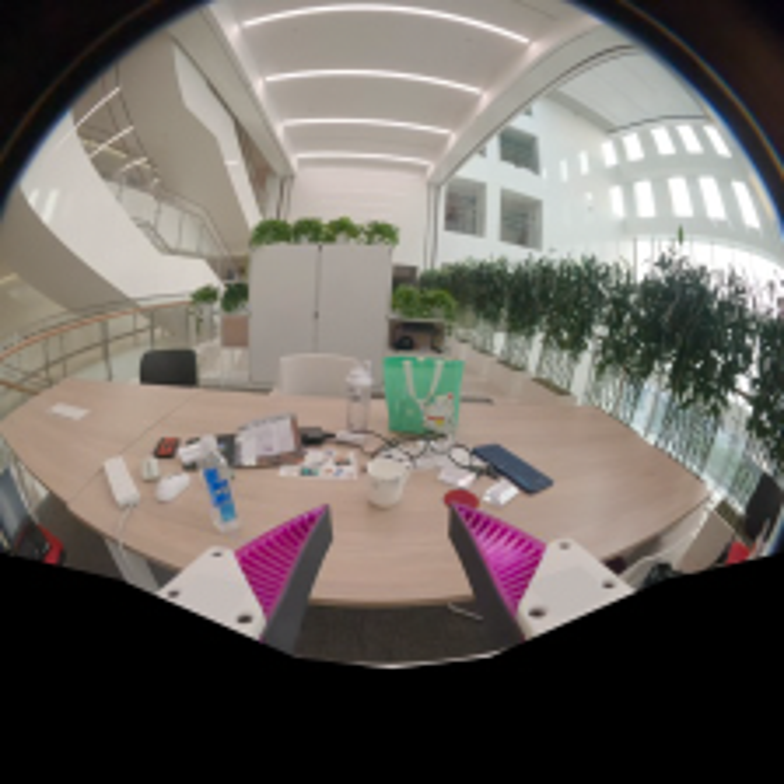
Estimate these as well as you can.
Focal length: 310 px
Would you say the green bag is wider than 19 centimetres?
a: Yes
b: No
a

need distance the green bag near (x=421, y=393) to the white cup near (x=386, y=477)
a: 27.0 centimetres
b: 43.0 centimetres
b

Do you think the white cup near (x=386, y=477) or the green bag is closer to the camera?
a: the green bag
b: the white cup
b

